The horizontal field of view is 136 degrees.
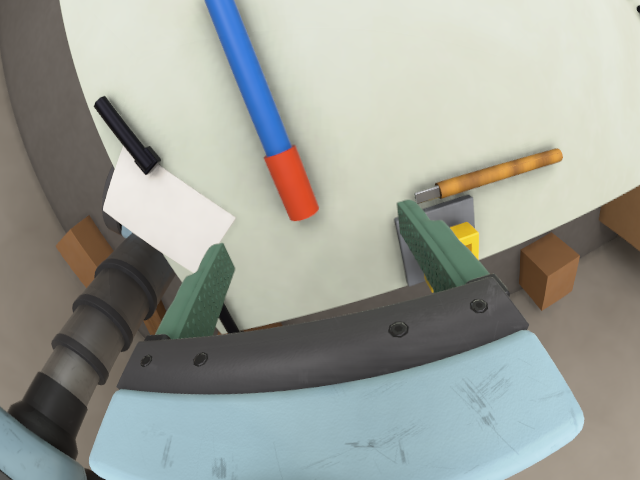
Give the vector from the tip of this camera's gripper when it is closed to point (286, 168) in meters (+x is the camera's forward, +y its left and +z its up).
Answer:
(0.049, 0.021, 0.053)

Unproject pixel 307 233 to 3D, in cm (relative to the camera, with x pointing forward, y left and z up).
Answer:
(26.1, 1.2, 0.6)

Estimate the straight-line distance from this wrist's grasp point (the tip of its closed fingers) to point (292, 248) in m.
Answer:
0.119

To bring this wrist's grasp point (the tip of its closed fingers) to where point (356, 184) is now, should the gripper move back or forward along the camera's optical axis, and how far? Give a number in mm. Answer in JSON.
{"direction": "forward", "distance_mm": 86}

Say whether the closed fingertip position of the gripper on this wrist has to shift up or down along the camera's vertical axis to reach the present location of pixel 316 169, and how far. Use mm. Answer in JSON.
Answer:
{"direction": "up", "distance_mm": 60}

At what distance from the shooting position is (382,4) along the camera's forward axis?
0.518 feet

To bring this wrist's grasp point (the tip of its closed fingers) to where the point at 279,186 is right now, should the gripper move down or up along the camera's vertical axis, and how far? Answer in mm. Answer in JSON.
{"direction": "up", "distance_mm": 41}

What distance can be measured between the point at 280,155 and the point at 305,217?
0.055 metres

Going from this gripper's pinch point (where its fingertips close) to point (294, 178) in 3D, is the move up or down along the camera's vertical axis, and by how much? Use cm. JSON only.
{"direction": "up", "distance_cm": 4.6}

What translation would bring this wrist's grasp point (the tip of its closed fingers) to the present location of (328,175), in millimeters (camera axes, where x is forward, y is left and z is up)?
(81, -13, 55)

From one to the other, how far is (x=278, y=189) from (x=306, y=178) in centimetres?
2.4

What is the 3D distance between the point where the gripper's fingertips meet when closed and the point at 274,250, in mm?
124

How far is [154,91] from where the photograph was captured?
0.604ft

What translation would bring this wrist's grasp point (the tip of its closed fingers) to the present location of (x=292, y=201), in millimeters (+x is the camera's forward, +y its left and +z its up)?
(62, 17, 29)

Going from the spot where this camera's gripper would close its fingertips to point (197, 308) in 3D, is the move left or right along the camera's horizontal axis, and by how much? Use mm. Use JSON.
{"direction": "left", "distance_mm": 49}

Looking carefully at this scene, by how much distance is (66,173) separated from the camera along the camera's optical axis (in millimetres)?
898

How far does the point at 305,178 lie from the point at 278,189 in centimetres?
2.4

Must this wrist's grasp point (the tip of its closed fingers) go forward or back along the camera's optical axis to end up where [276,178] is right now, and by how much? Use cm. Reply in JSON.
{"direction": "forward", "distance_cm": 5.5}

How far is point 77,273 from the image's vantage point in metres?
1.002

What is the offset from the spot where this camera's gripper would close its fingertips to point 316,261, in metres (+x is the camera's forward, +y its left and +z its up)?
(0.125, -0.002, -0.024)
